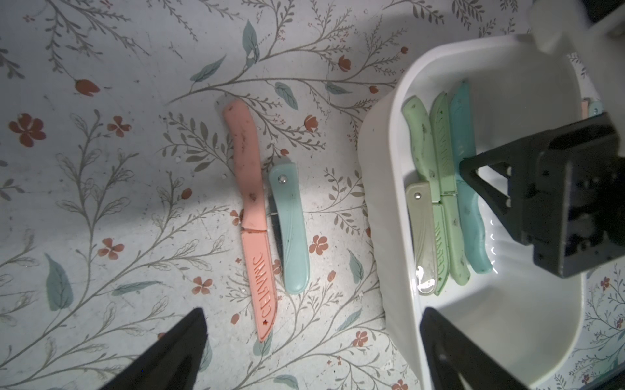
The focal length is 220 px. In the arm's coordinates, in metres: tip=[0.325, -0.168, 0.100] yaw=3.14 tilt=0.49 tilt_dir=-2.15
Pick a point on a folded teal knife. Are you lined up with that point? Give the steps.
Folded teal knife: at (291, 229)
Spot straight below the gripper: (285, 259)
Error right in the picture ≈ 0.005 m
Error up in the picture ≈ 0.021 m
Picture right, in the arm's axes = (cos(yaw), sin(yaw)) = (cos(3.14), sin(3.14)) = (-1.000, 0.002)
Picture up, in the arm's axes = (-sin(yaw), cos(yaw)) = (-0.002, -1.000)
Move = error right × picture right + error up × picture up = 0.005 × (-1.000, 0.002) + 0.021 × (-0.002, -1.000) = (-0.005, -0.021) m
Goal = tip + move = (0.325, -0.168) + (-0.005, -0.021) = (0.320, -0.189) m
Length of the move = √((-0.005)² + (-0.021)²) = 0.022 m
Lined up (within 0.02 m)? 0.022 ≥ 0.02, so no
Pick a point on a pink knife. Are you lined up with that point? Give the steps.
Pink knife: at (248, 175)
Spot straight below the gripper: (285, 259)
Error right in the picture ≈ -0.026 m
Error up in the picture ≈ 0.059 m
Picture right, in the arm's axes = (cos(yaw), sin(yaw)) = (cos(3.14), sin(3.14)) = (-1.000, 0.002)
Picture up, in the arm's axes = (-sin(yaw), cos(yaw)) = (-0.002, -1.000)
Move = error right × picture right + error up × picture up = -0.026 × (-1.000, 0.002) + 0.059 × (-0.002, -1.000) = (0.026, -0.059) m
Goal = tip + move = (0.325, -0.168) + (0.026, -0.059) = (0.351, -0.227) m
Length of the move = √(0.026² + (-0.059)²) = 0.064 m
Lined up (within 0.02 m)? 0.064 ≥ 0.02, so no
